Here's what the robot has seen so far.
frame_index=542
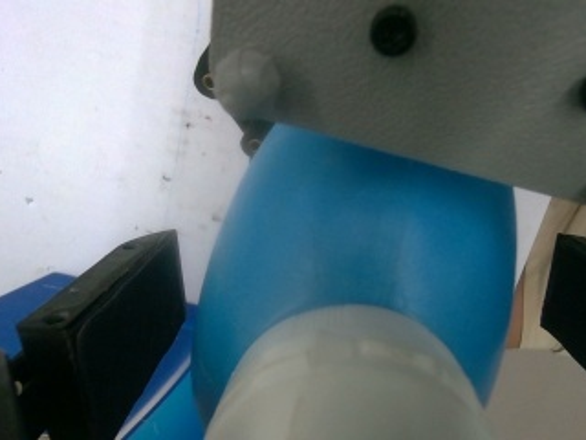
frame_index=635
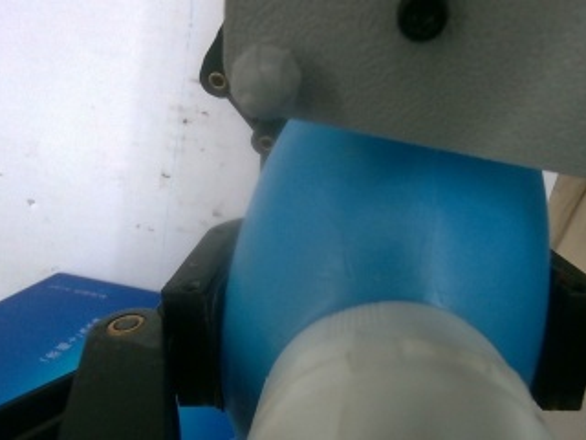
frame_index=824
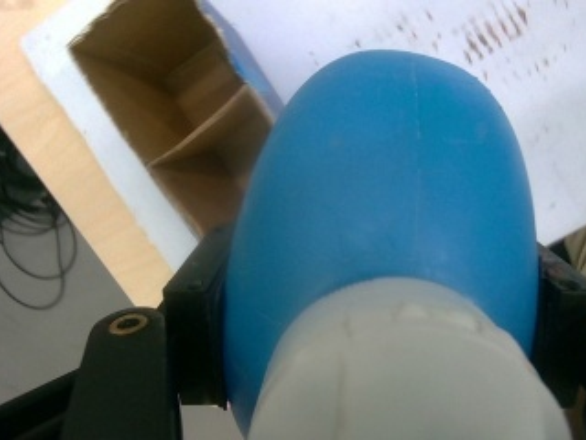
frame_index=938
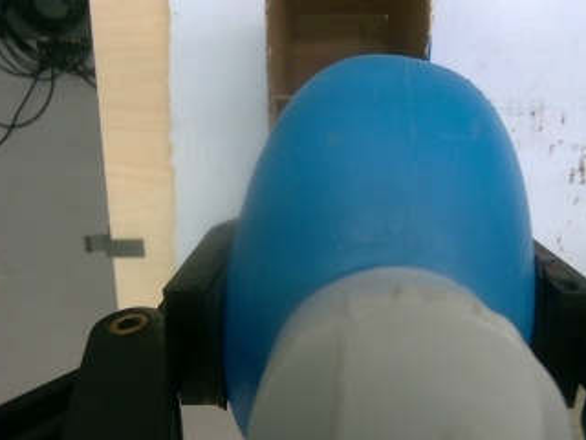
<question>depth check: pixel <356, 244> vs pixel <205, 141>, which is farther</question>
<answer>It's pixel <205, 141>.</answer>
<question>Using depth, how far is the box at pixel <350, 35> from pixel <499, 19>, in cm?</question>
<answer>I get 14.7 cm.</answer>
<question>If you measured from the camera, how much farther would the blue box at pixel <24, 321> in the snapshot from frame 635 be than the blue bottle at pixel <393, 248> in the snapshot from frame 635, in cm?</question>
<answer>Close to 21.6 cm.</answer>
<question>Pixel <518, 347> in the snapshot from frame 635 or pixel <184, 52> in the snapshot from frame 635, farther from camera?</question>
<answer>Farther: pixel <184, 52> in the snapshot from frame 635</answer>
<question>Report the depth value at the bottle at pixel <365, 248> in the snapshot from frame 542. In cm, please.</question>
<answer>7.1 cm from the camera.</answer>
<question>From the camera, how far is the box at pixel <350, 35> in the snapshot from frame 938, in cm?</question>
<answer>38.8 cm, roughly.</answer>
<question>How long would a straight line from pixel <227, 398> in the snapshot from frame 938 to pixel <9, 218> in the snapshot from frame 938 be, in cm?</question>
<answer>The distance is about 138.5 cm.</answer>
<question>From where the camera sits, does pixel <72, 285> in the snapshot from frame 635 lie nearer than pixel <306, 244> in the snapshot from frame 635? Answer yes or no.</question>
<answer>No</answer>
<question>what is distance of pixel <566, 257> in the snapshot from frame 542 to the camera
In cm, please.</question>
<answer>Maybe 8.3 cm.</answer>
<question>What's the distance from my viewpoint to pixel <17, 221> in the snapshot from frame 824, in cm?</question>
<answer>About 129.0 cm from the camera.</answer>
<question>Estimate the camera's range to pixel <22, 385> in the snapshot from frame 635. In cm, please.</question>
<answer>Somewhere near 22.8 cm.</answer>
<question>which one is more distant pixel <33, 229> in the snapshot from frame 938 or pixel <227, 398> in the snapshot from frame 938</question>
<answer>The more distant is pixel <33, 229> in the snapshot from frame 938.</answer>
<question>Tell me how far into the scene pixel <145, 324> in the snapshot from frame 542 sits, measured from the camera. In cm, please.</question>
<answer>Looks like 8.5 cm.</answer>
